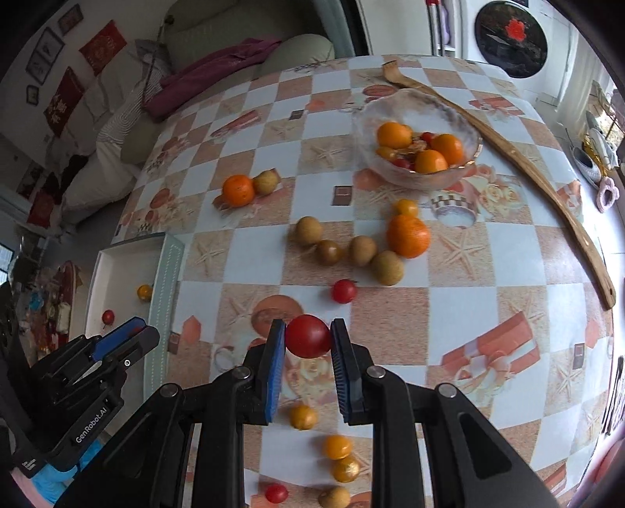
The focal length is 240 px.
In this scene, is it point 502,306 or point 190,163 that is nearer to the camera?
point 502,306

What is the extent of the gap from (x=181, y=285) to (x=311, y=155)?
221 millimetres

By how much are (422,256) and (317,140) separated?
192mm

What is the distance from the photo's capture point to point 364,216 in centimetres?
22.0

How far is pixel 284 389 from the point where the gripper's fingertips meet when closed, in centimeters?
9.3

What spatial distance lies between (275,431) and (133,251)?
324mm

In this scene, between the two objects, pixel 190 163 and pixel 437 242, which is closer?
pixel 437 242

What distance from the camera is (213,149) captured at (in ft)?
1.110

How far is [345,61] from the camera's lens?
32.0 centimetres

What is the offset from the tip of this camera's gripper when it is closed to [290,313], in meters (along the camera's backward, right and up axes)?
(-0.081, -0.015, -0.005)

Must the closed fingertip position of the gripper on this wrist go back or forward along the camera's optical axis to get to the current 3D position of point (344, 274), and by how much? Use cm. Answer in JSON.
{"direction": "forward", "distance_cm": 7.8}

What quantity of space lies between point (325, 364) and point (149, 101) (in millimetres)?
1128

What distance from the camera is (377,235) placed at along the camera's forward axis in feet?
0.691

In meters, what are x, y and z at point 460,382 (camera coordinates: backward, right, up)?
(-0.146, 0.123, -0.092)

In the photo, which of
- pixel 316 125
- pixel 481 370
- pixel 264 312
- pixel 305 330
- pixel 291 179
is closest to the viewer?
pixel 305 330

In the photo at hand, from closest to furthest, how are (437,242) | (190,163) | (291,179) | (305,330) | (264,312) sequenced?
(305,330)
(437,242)
(264,312)
(291,179)
(190,163)

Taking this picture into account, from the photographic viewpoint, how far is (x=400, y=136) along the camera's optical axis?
0.204 m

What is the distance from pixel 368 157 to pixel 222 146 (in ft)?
0.821

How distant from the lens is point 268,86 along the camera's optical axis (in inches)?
14.09

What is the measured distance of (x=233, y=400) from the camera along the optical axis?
0.060 m

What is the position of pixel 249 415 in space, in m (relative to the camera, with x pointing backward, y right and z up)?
(-0.061, -0.017, -0.045)

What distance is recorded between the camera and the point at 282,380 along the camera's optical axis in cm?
19.1

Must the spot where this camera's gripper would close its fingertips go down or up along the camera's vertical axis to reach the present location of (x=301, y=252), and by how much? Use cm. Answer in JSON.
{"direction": "up", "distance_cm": 5.0}

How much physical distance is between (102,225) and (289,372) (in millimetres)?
2300

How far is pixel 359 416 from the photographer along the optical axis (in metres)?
0.061

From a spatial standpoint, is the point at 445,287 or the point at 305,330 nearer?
the point at 305,330

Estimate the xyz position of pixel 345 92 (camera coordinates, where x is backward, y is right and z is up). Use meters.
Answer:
(-0.298, 0.060, 0.272)
